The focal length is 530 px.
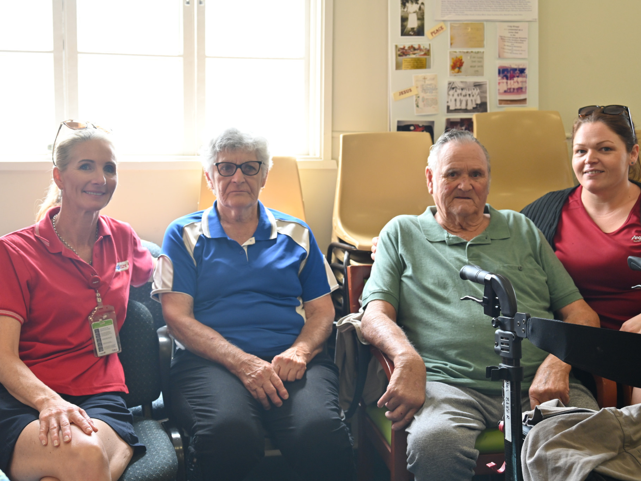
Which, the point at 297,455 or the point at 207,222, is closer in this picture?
the point at 297,455

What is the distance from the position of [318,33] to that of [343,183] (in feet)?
2.98

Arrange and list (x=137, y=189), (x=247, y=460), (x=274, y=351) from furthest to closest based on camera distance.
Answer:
(x=137, y=189) → (x=274, y=351) → (x=247, y=460)

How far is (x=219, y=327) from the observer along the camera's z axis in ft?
6.23

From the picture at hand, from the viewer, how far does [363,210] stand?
290 cm

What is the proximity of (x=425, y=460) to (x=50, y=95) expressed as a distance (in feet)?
8.72

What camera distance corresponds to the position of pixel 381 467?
2350 mm

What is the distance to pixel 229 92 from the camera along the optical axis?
308cm

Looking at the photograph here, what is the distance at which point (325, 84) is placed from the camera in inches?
118

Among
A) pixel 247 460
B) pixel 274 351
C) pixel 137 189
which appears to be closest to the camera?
pixel 247 460

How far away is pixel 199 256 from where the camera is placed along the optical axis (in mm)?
1952

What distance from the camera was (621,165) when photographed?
2130 millimetres

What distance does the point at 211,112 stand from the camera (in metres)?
3.06

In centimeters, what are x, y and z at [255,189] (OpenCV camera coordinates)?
(-25, -20, 205)

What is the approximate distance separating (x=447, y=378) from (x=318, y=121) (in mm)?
1836

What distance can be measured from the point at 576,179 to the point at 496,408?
230cm

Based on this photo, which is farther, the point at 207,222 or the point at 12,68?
the point at 12,68

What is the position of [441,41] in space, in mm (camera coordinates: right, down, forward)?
(711, -1166, 3093)

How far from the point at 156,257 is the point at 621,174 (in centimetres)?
194

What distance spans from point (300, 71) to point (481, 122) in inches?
43.5

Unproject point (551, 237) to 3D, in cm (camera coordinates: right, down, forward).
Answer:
(95, -1, 217)

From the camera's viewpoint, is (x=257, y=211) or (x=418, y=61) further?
(x=418, y=61)

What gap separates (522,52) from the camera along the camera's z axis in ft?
10.4
